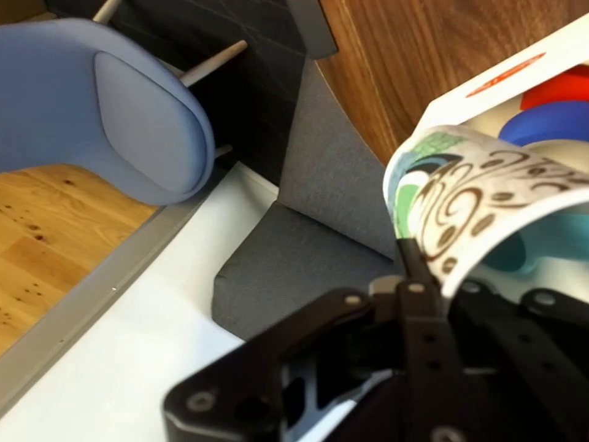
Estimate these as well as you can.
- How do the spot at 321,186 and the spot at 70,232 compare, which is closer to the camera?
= spot at 321,186
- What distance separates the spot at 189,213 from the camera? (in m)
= 1.87
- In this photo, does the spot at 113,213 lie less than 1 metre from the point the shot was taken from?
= no
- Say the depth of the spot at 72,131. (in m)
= 1.70
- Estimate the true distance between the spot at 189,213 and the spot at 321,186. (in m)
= 0.72
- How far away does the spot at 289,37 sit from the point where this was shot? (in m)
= 1.50
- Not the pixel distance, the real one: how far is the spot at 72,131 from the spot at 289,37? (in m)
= 0.86
